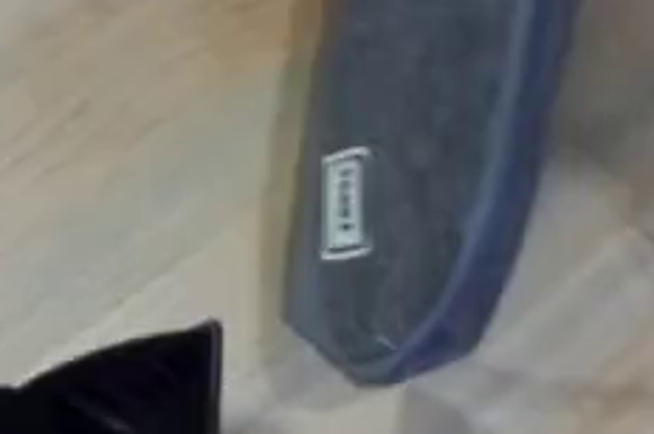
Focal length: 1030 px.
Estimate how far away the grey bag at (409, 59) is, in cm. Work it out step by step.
Physical size ≈ 8.2 cm
Edges: (325, 39), (553, 93)
Size in pixels = √((553 − 325)² + (93 − 39)²) = 234 px
Distance = focal length × physical size ÷ size in pixels = 1030 × 8.2 ÷ 234 = 36.1 cm
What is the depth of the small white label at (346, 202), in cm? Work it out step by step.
Physical size ≈ 3.6 cm
Edges: (346, 150), (346, 260)
Size in pixels = 260 − 150 = 110 px
Distance = focal length × physical size ÷ size in pixels = 1030 × 3.6 ÷ 110 = 33.7 cm
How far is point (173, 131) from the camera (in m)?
0.39
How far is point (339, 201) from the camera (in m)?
0.34
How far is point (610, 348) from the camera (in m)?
0.40
